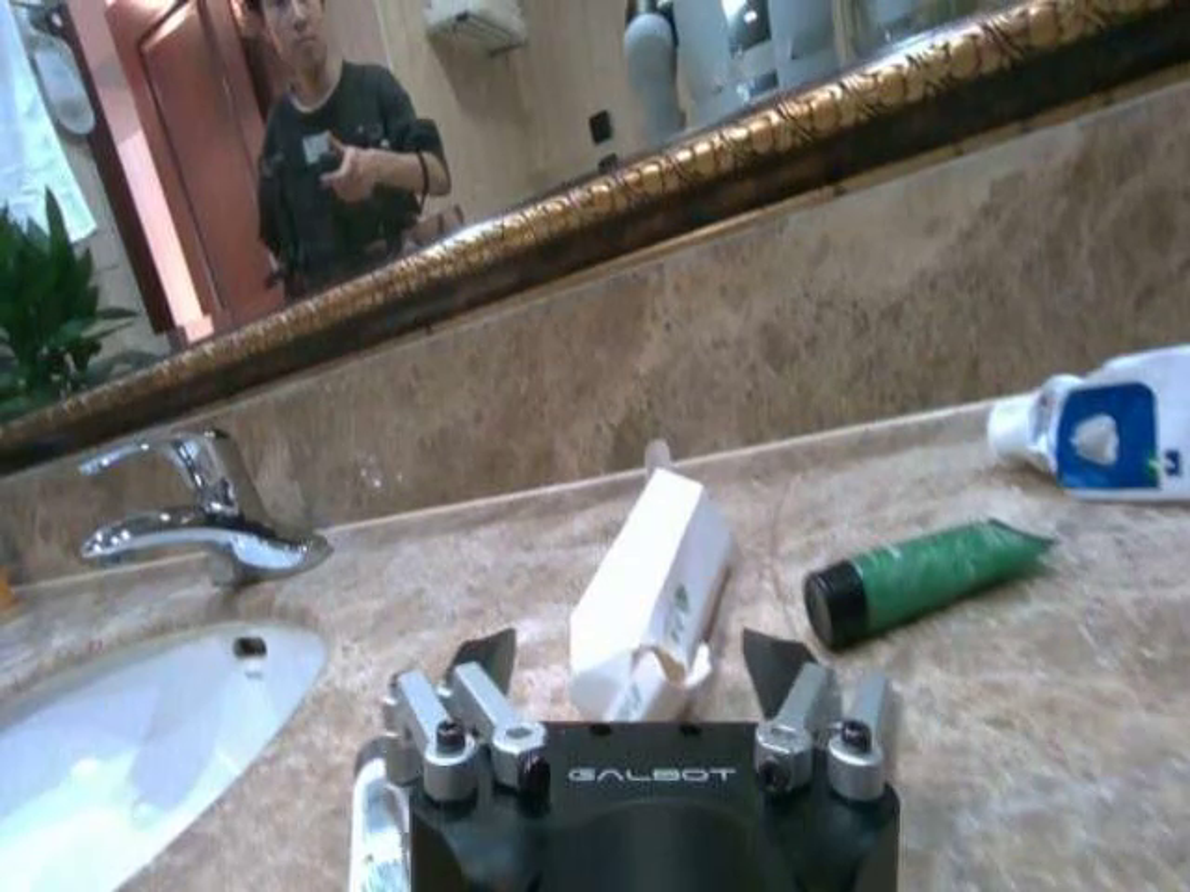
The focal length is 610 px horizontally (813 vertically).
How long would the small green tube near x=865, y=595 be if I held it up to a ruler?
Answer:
Approximately 94 millimeters.
